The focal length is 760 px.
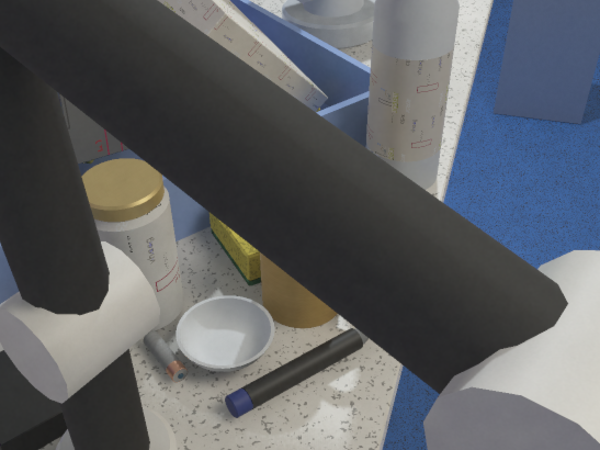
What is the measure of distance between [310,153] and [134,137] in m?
0.063

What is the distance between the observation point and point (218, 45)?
0.264m

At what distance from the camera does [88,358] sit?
39.8 centimetres

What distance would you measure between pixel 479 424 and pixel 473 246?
0.051 m

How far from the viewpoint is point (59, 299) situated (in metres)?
0.386

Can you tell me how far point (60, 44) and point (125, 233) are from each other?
31.6 centimetres

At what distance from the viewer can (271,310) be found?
0.645 meters

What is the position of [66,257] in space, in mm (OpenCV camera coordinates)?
(-118, 16, 375)

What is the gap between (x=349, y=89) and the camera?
87.5cm

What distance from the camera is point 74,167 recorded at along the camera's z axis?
0.366 metres

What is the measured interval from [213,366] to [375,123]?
30.6 centimetres

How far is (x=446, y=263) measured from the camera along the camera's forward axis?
22.4 centimetres

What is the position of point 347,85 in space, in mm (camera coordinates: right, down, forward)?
(54, -160, 876)

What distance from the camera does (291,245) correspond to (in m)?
0.237
